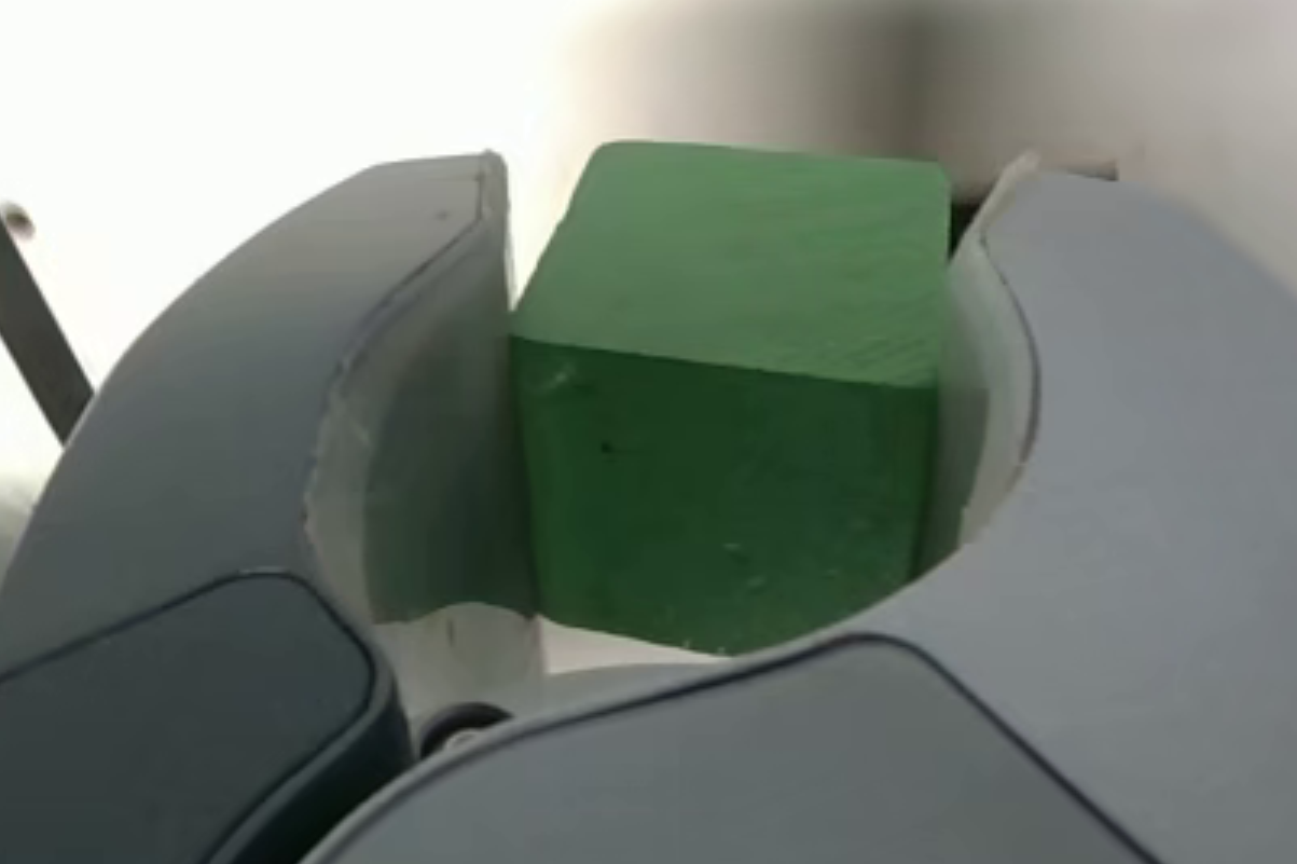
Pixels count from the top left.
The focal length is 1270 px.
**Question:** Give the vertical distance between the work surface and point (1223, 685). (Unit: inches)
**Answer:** 8.5

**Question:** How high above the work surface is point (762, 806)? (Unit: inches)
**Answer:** 8.8

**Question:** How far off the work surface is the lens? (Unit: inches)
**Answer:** 10.2

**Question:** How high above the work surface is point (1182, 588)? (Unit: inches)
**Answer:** 8.2

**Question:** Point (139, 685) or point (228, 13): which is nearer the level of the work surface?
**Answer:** point (228, 13)

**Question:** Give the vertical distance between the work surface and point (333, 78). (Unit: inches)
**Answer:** 0.0

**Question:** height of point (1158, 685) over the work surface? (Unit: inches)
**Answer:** 8.5

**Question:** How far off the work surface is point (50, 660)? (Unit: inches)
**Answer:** 8.5

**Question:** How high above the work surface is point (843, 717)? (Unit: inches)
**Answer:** 8.6

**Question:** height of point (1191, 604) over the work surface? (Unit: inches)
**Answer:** 8.3

